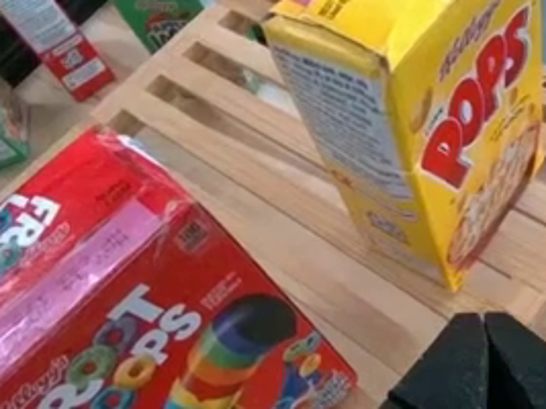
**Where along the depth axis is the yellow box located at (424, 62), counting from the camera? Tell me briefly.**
The yellow box located at (424, 62) sits about 6.3 inches away.

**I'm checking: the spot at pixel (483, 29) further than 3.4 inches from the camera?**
yes

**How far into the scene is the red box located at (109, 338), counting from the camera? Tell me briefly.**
About 6.1 inches from the camera.

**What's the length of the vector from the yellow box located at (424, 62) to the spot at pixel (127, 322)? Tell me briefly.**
About 3.6 inches, straight-line.

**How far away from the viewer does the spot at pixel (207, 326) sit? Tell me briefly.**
Estimated at 6.8 inches.

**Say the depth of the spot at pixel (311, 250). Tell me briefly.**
Roughly 11.0 inches.

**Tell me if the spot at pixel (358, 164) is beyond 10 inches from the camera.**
no

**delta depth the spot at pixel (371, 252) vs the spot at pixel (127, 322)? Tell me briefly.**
The gap is 4.4 inches.

